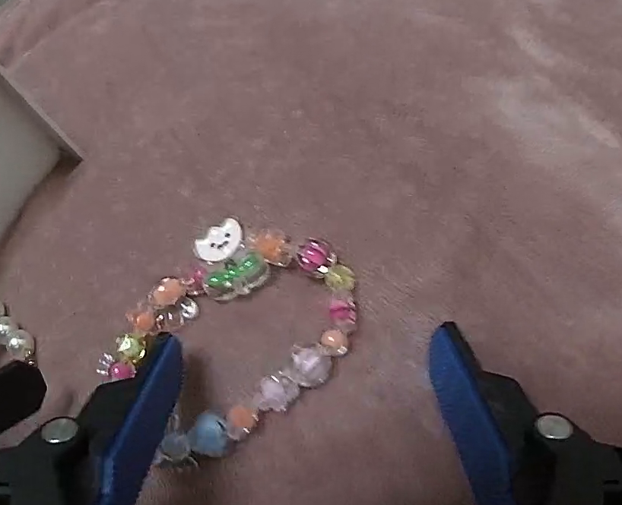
Question: For this image, determine the depth of point x=119, y=277. Roughly is fine.
Answer: Its depth is about 6 inches.

Question: How far into the scene is point x=204, y=198, counting from the camera? Roughly is fine.
Answer: Somewhere near 6 inches.

Question: Is point x=210, y=263 out past 8.7 inches from the camera? Yes or no?
Answer: No.

Question: In this image, is point x=502, y=210 over 10 inches away from the camera? Yes or no?
Answer: No.

Question: Estimate depth: point x=526, y=321. Roughly is fine.
Answer: Its depth is about 4 inches.

